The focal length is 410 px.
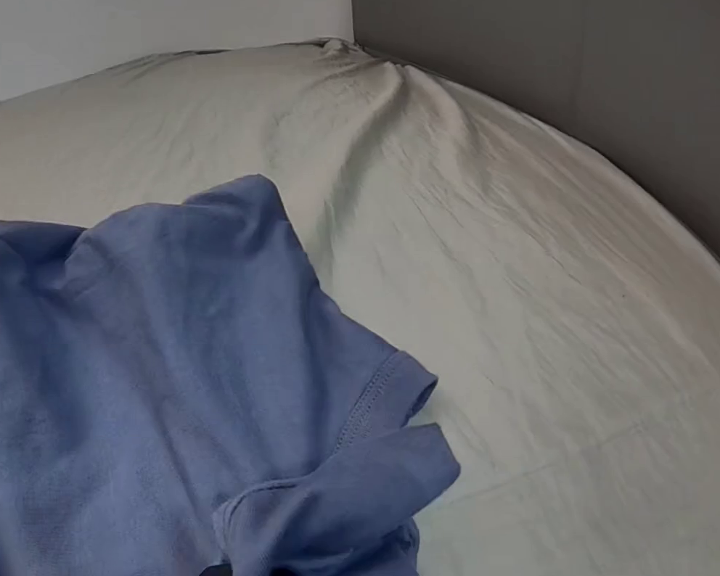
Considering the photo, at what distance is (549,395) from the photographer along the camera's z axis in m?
0.171

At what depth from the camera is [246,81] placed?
584mm

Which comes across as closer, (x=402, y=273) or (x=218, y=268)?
(x=218, y=268)

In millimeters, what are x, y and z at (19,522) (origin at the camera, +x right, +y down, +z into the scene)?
(-98, 65, 77)

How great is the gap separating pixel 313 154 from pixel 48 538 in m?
0.321

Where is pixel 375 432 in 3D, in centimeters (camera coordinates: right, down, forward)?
(0.6, 4.6, 13.0)

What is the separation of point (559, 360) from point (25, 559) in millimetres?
230

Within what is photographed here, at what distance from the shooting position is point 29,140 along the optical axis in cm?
40.7

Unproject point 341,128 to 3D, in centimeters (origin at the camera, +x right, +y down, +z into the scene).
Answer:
(-1.2, -15.8, 39.7)

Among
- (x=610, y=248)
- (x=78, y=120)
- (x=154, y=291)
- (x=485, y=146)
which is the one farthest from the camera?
(x=78, y=120)

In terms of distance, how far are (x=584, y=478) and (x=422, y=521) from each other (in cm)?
7.4

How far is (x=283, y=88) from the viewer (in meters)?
0.540

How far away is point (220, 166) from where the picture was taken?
311 millimetres

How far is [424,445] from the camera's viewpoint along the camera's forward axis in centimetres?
12.1

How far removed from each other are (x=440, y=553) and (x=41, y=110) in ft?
2.721

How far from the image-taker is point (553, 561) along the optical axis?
0.374 feet

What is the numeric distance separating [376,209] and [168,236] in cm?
14.8

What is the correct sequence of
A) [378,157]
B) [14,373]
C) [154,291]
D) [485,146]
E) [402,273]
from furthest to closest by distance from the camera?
[485,146] > [378,157] > [402,273] > [154,291] > [14,373]

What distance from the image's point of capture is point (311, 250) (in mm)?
223

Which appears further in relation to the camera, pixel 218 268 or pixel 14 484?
pixel 218 268

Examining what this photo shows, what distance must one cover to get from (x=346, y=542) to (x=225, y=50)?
1.145 meters

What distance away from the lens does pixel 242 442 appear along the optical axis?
115 mm

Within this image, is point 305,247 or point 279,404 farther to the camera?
point 305,247
